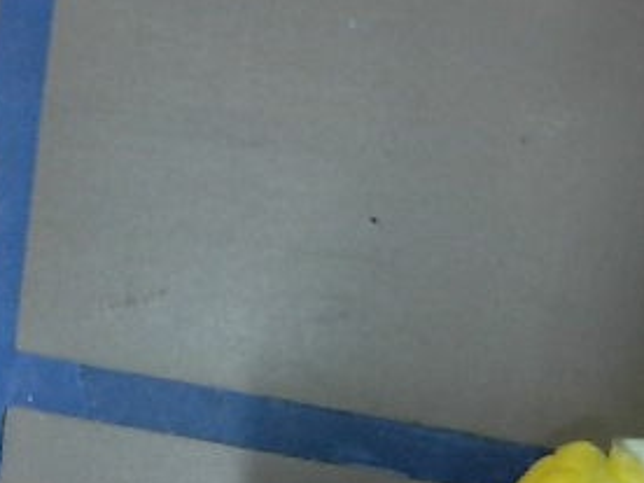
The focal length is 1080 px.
**Question:** From the camera, how far is the point at [17, 215]? In mm, please.
**Answer:** 198 mm

**Question:** Camera-to-point at [605, 40] range? In mm, please.
**Answer:** 181 mm

**Question:** Estimate how far the point at [78, 470] lies from the point at [38, 59] in the physical scene. In mm, please.
**Answer:** 73 mm

**Question:** Depth reading at the point at [29, 148]? In mm, please.
**Answer:** 197 mm

**Question:** From the camera, how far is the point at [311, 141]? In mm, please.
**Answer:** 190 mm

